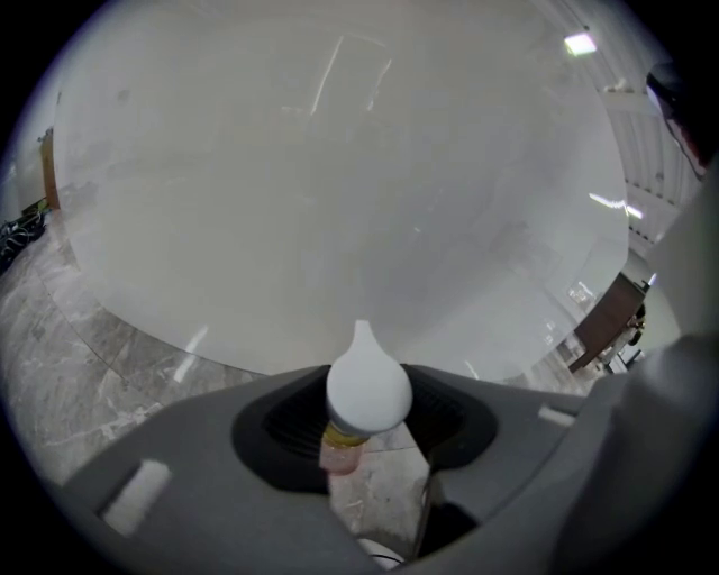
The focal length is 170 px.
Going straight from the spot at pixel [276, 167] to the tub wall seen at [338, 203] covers 27.8 centimetres.
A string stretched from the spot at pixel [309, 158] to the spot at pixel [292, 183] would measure 11.7 centimetres.
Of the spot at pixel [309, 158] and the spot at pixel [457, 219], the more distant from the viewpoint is the spot at pixel [457, 219].
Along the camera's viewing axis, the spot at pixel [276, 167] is 52.1 centimetres out.
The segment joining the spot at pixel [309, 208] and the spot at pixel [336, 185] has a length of 13.7 centimetres.
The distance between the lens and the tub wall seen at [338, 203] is 62.2 centimetres.
